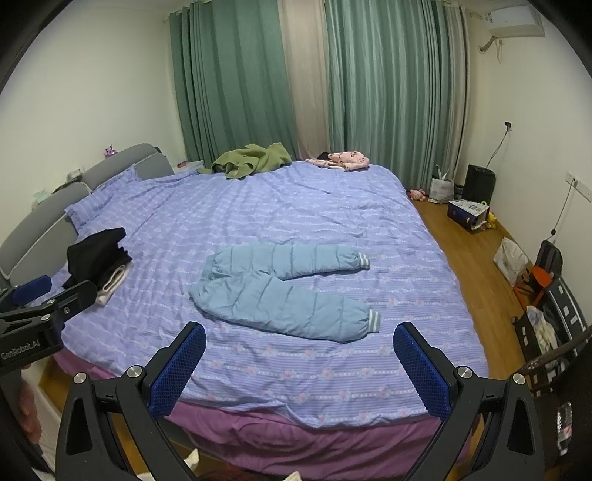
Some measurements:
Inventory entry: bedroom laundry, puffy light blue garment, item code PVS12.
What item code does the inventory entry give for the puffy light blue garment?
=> The item code is PVS12.
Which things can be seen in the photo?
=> There is a bed, several pieces of clothing, curtains, an air conditioner, a wooden floor, a chair, some bags and boxes, and a gripper.
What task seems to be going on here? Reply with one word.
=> Folding
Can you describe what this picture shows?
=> A gripper with blue-padded jaws faces a bed in a bedroom, where a puffy light blue garment is laid out among a few other clothes.
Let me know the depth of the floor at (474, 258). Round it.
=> Approximately 146cm
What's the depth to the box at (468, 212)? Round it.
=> Approximately 170cm
